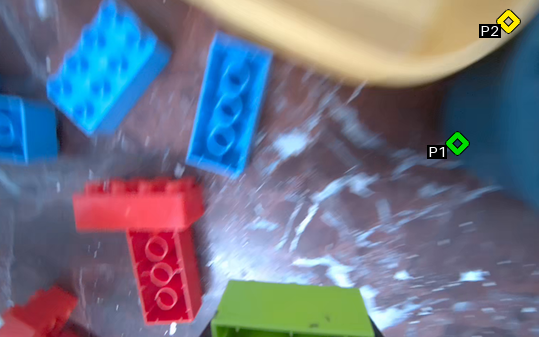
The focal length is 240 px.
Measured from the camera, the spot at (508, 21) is 83 mm away.
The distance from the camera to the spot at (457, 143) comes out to 131 mm.
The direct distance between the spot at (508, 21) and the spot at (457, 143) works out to 65 mm.
